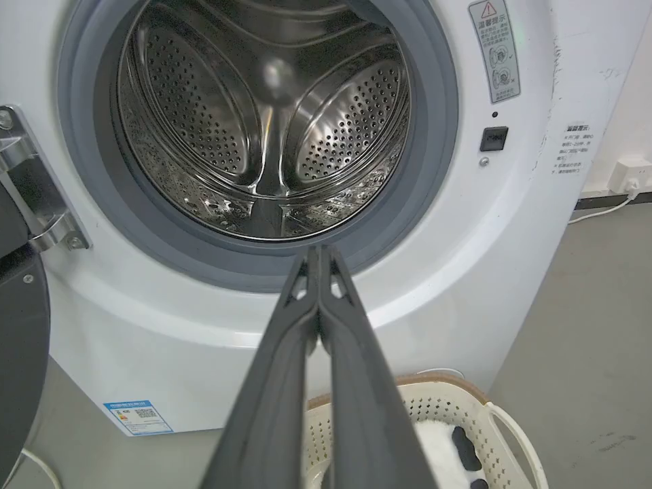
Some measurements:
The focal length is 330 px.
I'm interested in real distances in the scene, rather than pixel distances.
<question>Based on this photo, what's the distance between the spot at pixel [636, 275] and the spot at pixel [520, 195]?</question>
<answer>31.1 inches.</answer>
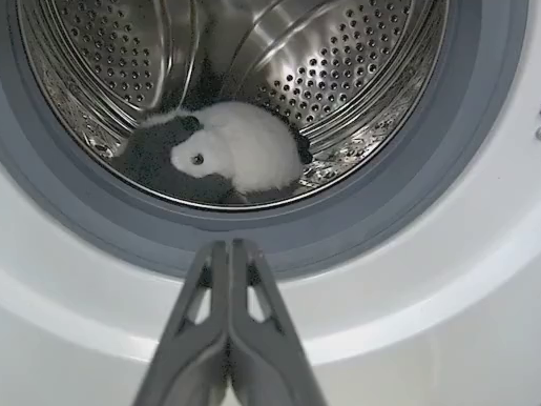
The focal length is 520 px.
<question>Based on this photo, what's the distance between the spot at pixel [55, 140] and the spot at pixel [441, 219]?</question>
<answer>12.2 inches.</answer>
